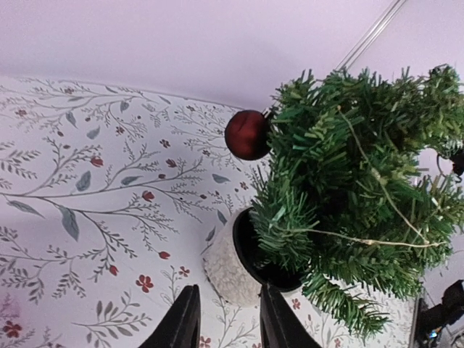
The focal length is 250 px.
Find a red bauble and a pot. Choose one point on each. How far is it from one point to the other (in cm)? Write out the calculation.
Red bauble: at (247, 130), depth ≈ 21.3 cm
Pot: at (234, 275), depth ≈ 20.9 cm
Difference in the image plane ≈ 12.9 cm
Depth difference = 21.3 - 20.9 = 0.4 cm
Distance = √(difference in the image plane² + depth difference²) = √(12.9² + 0.4²) = 12.9 cm
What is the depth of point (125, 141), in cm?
31.2
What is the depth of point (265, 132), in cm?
21.6
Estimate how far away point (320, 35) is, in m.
0.582
